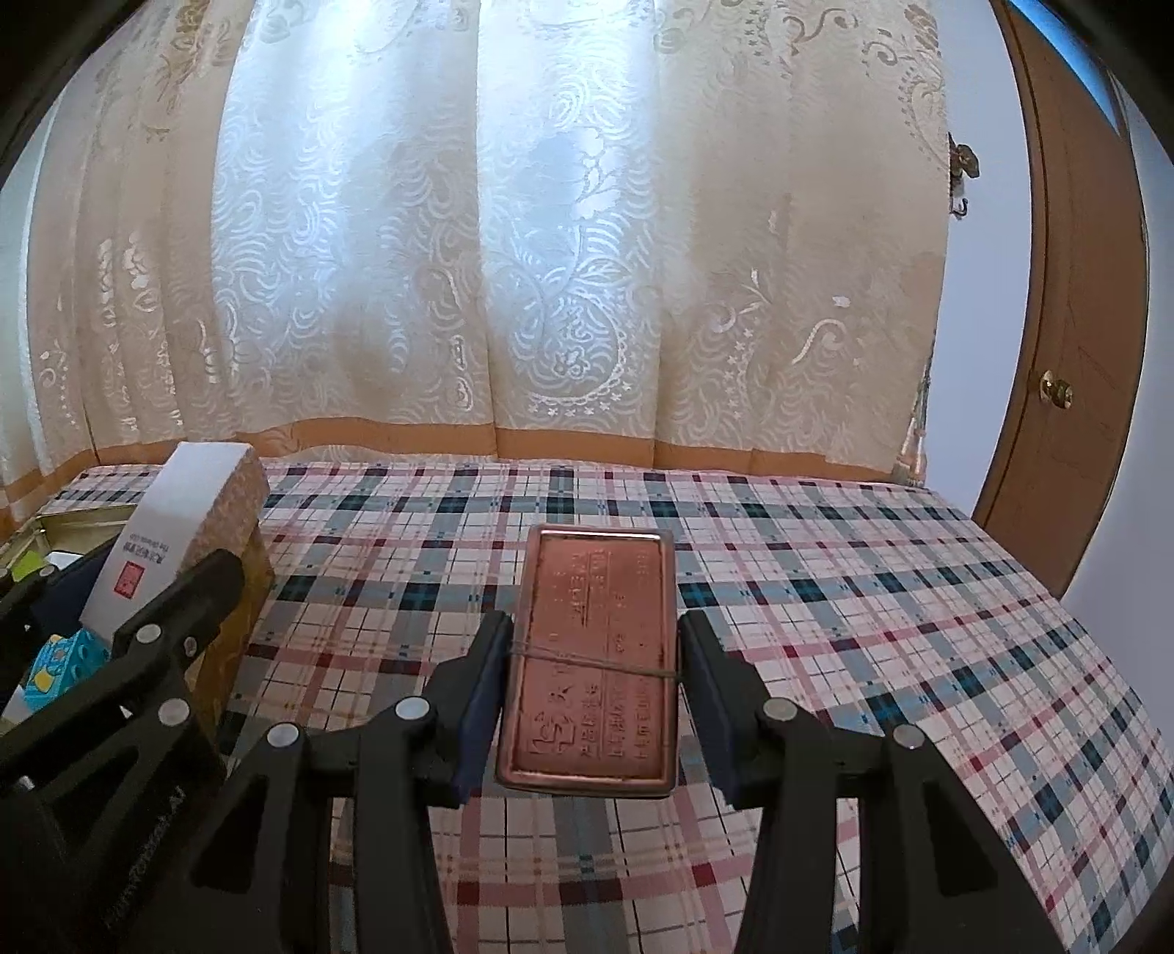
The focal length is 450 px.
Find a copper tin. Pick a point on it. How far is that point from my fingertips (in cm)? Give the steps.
Where the fingertips would meet: at (596, 630), depth: about 12.9 cm
Copper tin: at (580, 730), depth: about 9.4 cm
Ahead = object depth - fingertip depth = 9.4 - 12.9 = -3.5 cm
Right of the fingertips: about -0.4 cm
Down from the fingertips: about 1.5 cm
Total distance = sqrt(ahead^2 + right^2 + down^2) = sqrt((-3.5)^2 + (-0.4)^2 + 1.5^2) = 3.8 cm
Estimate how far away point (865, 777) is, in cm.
5.8
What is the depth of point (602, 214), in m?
0.301
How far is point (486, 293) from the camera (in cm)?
33.8
